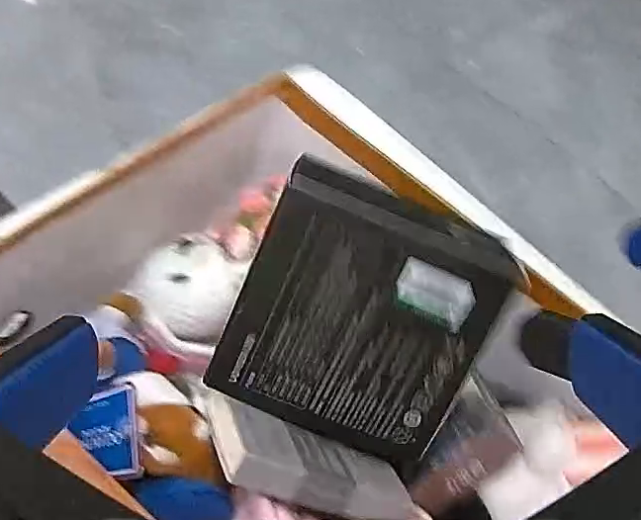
The distance from the camera to the white plush toy at (x=187, y=290) is 36 cm.
The camera is separated from the small blue card pack at (x=108, y=433) by 28 cm.
The z-distance from the camera to the flat grey box at (x=306, y=463) is 28 cm.
As far as I can tell, point (x=240, y=123) is 37 cm from the camera.
